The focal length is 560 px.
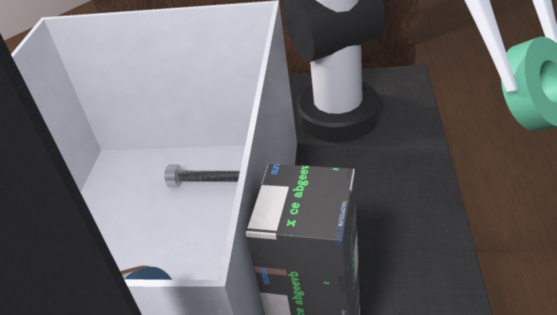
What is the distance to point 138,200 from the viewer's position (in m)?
0.74

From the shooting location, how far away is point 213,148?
0.81 metres

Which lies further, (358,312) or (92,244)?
(358,312)

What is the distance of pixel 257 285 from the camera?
18.34 inches

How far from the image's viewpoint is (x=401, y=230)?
65.5 cm

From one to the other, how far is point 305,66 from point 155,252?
0.60 metres

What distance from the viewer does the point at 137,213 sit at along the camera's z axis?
0.72m

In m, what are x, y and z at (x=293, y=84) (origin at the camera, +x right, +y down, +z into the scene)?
(0.025, -0.119, 0.908)

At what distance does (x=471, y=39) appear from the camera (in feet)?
7.61

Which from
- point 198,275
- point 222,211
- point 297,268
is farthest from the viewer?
point 222,211

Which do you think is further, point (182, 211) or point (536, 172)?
point (536, 172)

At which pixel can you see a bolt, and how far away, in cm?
(181, 176), 74.1 cm

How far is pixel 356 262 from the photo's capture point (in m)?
0.51

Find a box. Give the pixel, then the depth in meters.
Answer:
(306, 241), 0.402 meters

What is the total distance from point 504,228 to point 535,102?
1283 millimetres

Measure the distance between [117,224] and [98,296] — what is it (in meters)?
0.47

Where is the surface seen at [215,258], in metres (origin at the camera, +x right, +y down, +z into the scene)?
(-0.074, 0.119, 0.653)

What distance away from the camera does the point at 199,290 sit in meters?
0.36

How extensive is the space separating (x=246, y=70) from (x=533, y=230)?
116.5cm
